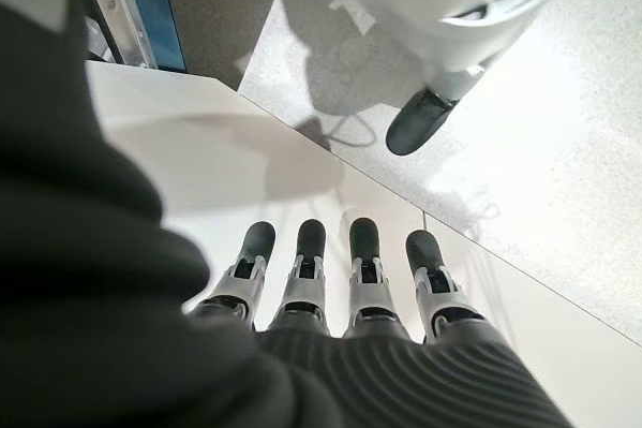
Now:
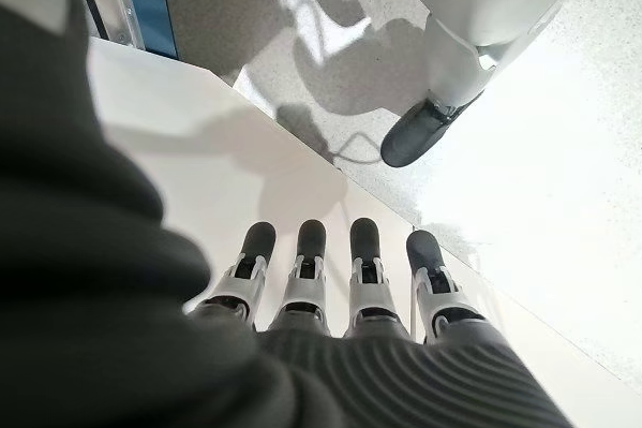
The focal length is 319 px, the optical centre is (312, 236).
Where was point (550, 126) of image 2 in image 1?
[549, 102]
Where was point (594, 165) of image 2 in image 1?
[594, 137]
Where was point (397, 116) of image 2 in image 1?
[399, 105]
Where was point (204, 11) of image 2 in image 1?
[203, 19]
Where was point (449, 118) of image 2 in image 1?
[450, 104]
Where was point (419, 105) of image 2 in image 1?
[420, 94]
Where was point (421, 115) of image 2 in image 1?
[423, 103]
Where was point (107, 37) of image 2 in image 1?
[122, 60]
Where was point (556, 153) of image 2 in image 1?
[557, 129]
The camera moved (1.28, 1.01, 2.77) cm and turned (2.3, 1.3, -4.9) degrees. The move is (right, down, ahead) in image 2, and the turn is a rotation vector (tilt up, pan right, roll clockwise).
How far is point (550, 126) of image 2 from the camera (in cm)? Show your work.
In image 1: (549, 102)
Lens distortion: small
Corrected for the turn = (549, 102) rotated by (-2.3, -1.3, 4.9) degrees = (544, 139)
Shift in y = 139 - 126 = 13 px
Pixels from centre = 139 - 236 = -97 px
Depth = (focal length * move down - pixels from centre * move ahead) / shift = (319 * 1.01 - (-97) * 2.77) / 13 = (322.19 - (-268.69)) / 13 = 590.88 / 13 = 45.5 cm
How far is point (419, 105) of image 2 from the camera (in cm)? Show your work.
In image 1: (420, 94)
Lens distortion: small
Corrected for the turn = (420, 94) rotated by (-2.3, -1.3, 4.9) degrees = (421, 119)
Shift in y = 119 - 105 = 14 px
Pixels from centre = 119 - 236 = -117 px
Depth = (focal length * move down - pixels from centre * move ahead) / shift = (319 * 1.01 - (-117) * 2.77) / 14 = (322.19 - (-324.09)) / 14 = 646.28 / 14 = 46.2 cm
